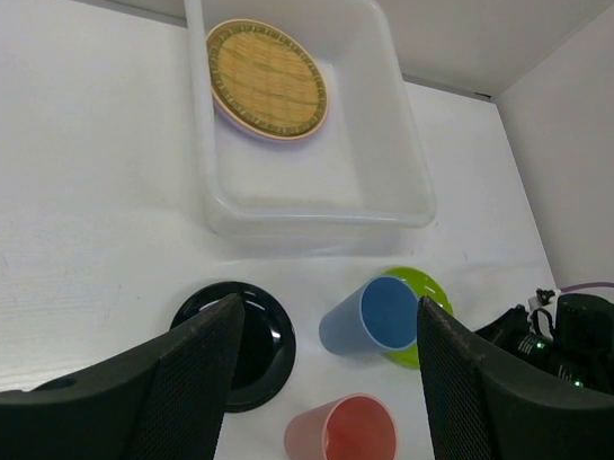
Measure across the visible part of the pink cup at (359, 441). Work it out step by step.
Actual span ≈ 11.3 cm
Opposite edges: (300, 415), (394, 457)
Apparent span = √((394 - 300)² + (457 - 415)²) = 103 px
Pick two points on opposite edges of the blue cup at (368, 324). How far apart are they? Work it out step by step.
Actual span ≈ 7.9 cm
Opposite edges: (365, 284), (371, 352)
Apparent span = √((371 - 365)² + (352 - 284)²) = 68 px
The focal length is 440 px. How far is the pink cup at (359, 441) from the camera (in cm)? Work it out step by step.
Depth = focal length × actual span / apparent span = 440 × 11.3 / 103 = 48.3 cm
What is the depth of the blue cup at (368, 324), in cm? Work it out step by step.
Depth = focal length × actual span / apparent span = 440 × 7.9 / 68 = 51.1 cm
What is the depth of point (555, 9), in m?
0.793
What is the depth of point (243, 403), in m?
0.493
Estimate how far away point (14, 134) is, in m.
0.483
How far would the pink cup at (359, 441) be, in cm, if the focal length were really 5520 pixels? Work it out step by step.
Depth = focal length × actual span / apparent span = 5520 × 11.3 / 103 = 605.6 cm
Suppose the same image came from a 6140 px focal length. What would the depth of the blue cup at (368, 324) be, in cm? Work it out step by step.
Depth = focal length × actual span / apparent span = 6140 × 7.9 / 68 = 713.3 cm
